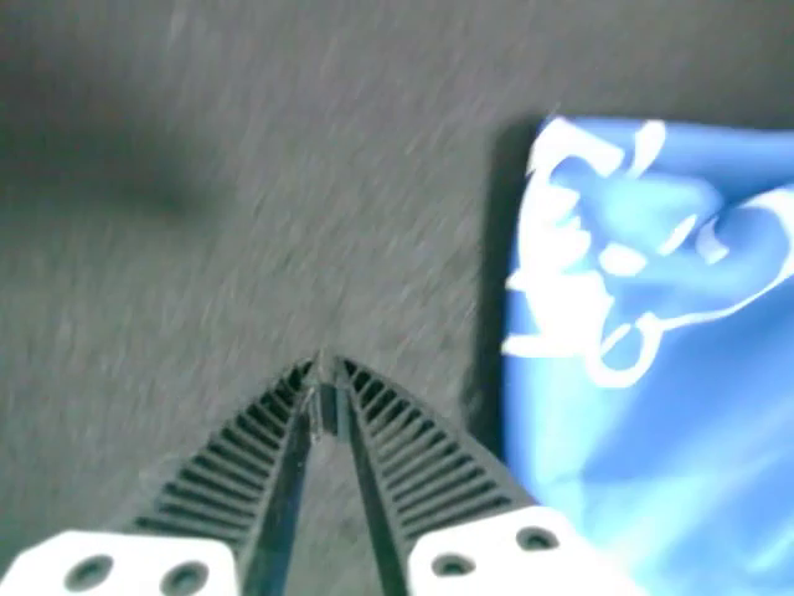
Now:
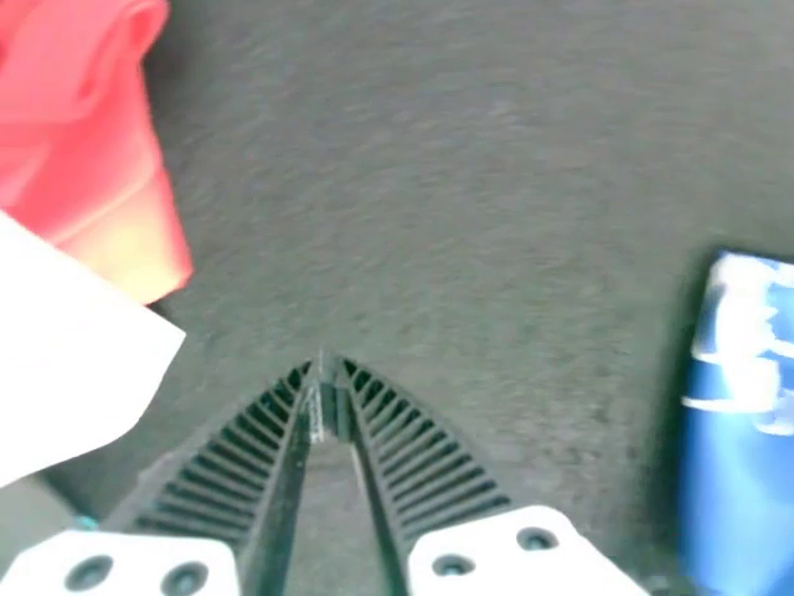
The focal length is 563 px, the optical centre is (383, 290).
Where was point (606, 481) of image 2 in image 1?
hidden
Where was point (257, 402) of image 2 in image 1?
on the gripper
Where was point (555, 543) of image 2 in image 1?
on the gripper
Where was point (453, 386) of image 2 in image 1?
hidden
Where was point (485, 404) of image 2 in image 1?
hidden
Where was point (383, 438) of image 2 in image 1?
on the gripper
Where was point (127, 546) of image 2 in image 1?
on the gripper
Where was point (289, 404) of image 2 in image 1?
on the gripper
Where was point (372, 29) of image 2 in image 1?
out of view
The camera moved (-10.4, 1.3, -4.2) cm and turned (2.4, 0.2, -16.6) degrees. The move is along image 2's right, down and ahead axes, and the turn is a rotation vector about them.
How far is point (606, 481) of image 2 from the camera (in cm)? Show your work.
Same point in image 1: hidden, so can't triangulate
Estimated depth ~ 23.0 cm
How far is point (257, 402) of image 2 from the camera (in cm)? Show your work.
Same point in image 1: it moves with the camera, so can't triangulate
Estimated depth ~ 10.8 cm
